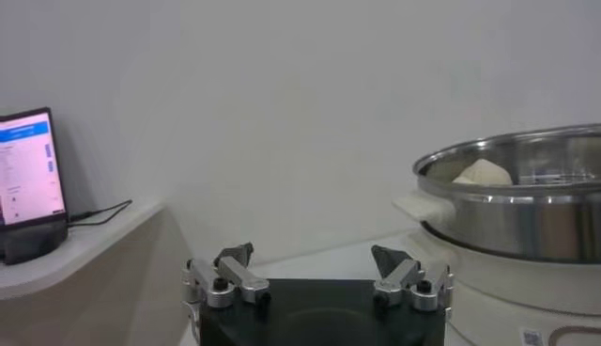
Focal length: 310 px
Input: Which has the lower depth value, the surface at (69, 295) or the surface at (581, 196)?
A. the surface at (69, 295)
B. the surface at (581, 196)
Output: B.
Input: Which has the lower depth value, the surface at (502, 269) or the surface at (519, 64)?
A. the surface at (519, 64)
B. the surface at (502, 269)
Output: B.
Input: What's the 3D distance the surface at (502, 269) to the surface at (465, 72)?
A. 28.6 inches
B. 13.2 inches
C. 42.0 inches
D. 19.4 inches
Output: D.
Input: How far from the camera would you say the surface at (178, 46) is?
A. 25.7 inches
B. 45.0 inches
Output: A.
